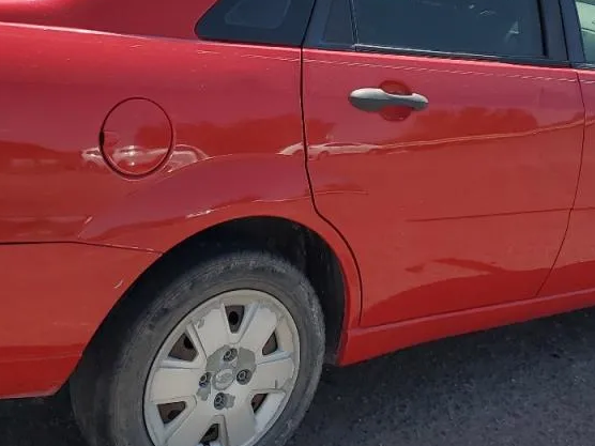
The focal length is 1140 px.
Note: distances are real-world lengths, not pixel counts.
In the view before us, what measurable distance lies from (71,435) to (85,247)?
0.93 meters

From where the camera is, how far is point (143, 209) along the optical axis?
2.70 metres

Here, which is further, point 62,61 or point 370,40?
point 370,40

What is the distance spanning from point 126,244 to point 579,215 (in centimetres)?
171

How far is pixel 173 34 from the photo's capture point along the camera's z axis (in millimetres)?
2773

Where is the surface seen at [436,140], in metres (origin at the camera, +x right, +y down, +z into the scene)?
(0.39, -0.23, 3.24)

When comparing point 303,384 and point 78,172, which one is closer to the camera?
point 78,172

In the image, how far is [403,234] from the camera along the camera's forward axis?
3.29 metres

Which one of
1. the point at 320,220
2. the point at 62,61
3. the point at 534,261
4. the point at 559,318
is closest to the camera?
the point at 62,61

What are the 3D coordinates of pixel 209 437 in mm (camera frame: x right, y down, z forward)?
(-243, 586, 3167)

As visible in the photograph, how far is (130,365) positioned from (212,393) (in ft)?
1.02

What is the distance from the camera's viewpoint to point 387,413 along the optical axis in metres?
3.80

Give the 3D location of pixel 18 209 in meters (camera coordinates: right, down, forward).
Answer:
(-0.63, -0.03, 2.56)

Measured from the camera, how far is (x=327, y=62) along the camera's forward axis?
119 inches

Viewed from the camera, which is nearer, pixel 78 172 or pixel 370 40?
pixel 78 172

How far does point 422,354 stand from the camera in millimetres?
4286

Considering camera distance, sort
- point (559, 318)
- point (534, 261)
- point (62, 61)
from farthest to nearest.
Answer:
point (559, 318)
point (534, 261)
point (62, 61)

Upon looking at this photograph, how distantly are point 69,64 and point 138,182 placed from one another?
1.05 feet

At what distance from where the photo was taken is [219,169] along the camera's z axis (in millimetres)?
2809

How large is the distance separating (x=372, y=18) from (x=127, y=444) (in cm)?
133

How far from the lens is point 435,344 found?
438cm

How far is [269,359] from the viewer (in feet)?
10.4

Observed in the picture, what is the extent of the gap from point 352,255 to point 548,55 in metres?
0.98
